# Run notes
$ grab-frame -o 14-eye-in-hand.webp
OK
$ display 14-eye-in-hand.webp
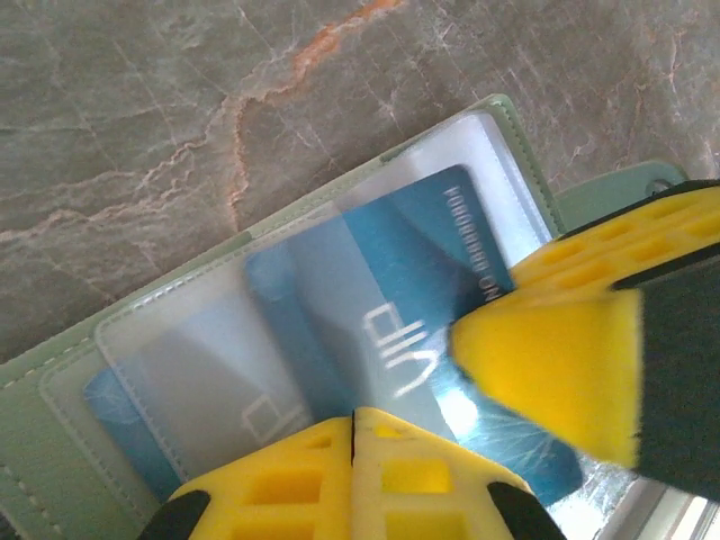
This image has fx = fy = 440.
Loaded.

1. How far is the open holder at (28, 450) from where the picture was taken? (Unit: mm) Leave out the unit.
73
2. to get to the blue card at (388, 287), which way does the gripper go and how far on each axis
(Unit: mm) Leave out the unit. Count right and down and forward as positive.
[6, -26, 18]
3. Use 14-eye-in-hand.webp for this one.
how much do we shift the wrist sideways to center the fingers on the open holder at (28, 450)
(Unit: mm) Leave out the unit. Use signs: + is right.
-55
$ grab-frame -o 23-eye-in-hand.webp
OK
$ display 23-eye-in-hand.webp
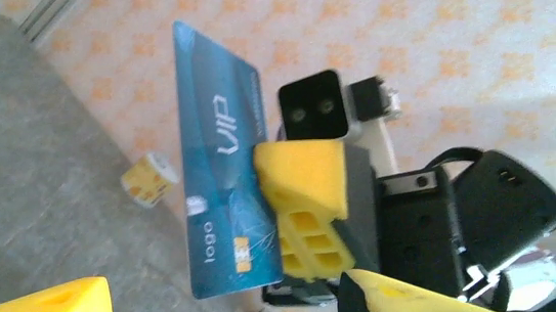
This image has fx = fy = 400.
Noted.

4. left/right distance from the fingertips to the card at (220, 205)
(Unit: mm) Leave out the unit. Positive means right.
-3
